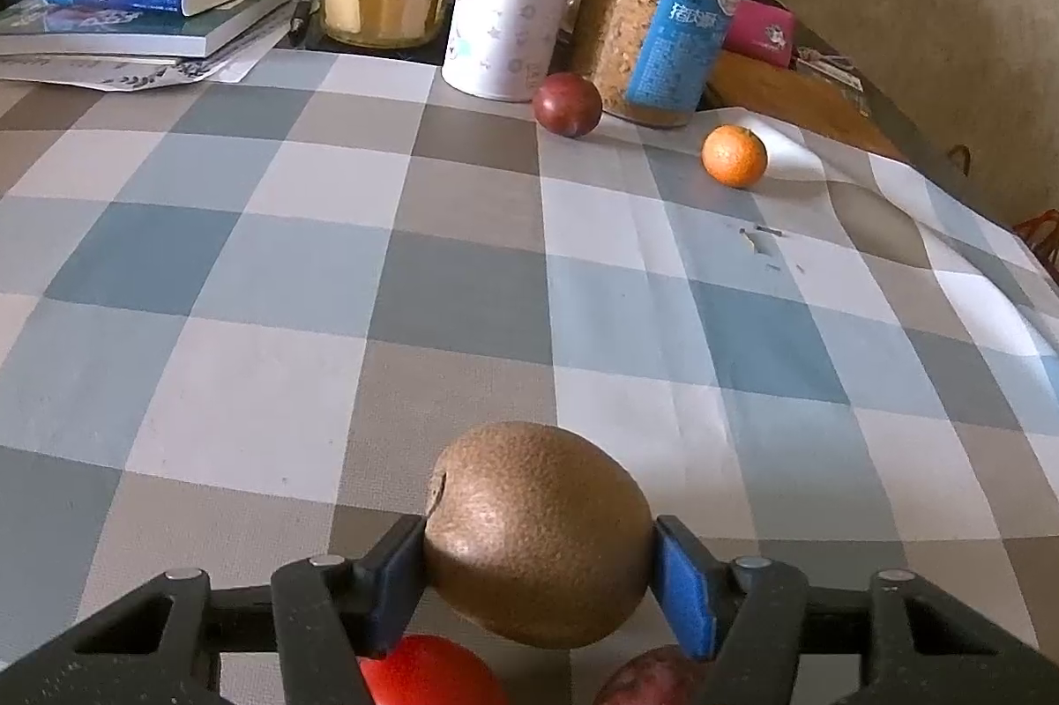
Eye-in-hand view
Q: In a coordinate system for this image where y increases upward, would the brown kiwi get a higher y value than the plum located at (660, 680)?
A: Yes.
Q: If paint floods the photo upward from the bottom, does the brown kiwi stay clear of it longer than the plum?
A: Yes.
